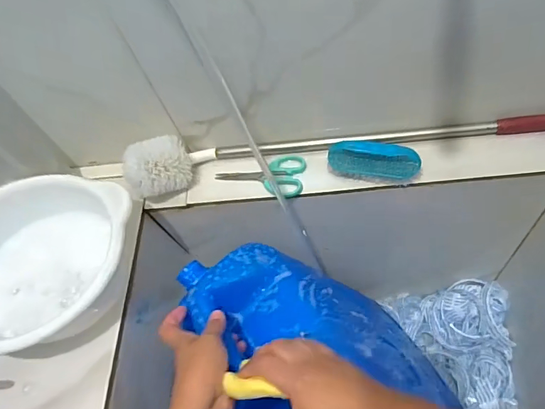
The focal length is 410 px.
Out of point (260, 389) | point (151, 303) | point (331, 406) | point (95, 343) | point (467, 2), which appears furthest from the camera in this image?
point (151, 303)

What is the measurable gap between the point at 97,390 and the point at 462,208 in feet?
2.224

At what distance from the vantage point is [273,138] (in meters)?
0.587

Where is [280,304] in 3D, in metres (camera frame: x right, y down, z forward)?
(0.013, 0.122, 0.496)

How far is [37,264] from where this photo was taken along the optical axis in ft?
1.779

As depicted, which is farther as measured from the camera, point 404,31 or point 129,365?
point 129,365

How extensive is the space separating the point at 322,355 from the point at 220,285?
180mm

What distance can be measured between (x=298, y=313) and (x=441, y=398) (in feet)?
0.796

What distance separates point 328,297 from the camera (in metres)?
0.525

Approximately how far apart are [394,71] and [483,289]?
0.483m

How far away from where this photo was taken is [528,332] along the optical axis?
0.688m

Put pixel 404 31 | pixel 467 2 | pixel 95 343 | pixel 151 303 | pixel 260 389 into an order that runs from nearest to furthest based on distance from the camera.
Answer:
pixel 260 389 → pixel 467 2 → pixel 404 31 → pixel 95 343 → pixel 151 303

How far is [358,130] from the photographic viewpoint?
1.876ft

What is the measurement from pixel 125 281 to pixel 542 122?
59.2 cm

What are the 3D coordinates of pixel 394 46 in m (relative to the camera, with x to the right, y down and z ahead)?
(0.145, -0.183, 0.472)

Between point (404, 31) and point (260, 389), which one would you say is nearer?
point (260, 389)

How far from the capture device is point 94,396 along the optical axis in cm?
46.8

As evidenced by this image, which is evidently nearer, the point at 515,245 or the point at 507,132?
the point at 507,132

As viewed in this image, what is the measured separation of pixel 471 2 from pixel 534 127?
21.9 centimetres

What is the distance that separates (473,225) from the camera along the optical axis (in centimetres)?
76.8

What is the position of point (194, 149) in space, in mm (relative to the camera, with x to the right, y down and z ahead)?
(-104, -77, 634)

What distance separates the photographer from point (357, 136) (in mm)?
576

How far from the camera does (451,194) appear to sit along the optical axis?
0.793m
